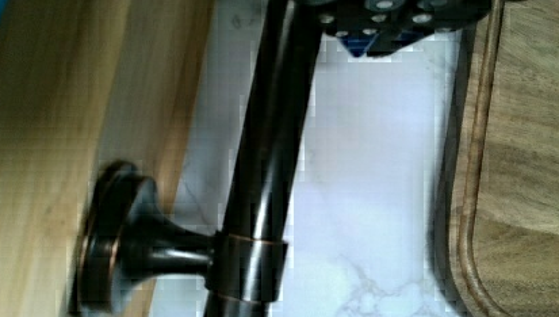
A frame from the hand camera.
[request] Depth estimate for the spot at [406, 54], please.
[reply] Close to 0.259 m.
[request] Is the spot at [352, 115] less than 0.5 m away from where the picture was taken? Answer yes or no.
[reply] Yes
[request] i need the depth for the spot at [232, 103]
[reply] 0.253 m from the camera.
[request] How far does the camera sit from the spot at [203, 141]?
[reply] Its depth is about 0.251 m.
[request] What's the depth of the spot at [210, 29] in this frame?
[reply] Maybe 0.254 m.
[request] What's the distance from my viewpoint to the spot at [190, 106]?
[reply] It's roughly 0.244 m from the lens.
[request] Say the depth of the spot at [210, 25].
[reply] I'd estimate 0.251 m.
